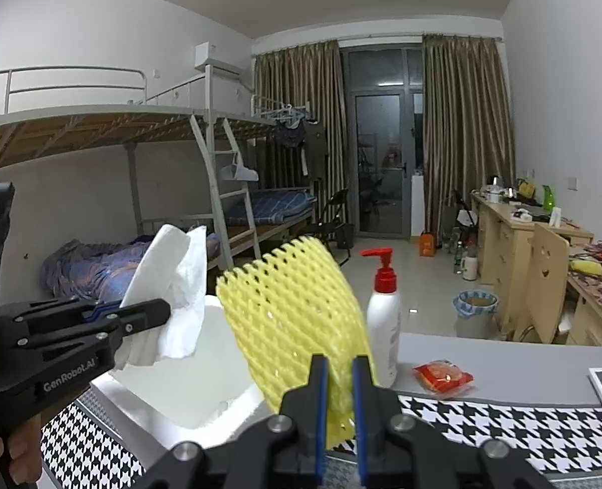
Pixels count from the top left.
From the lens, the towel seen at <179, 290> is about 0.21 metres away.
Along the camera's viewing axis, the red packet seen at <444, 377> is 0.35 metres out.
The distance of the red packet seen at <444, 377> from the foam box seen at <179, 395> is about 0.34 metres.
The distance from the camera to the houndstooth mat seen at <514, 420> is 0.27 metres.
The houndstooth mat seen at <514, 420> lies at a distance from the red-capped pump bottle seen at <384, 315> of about 0.23 metres.
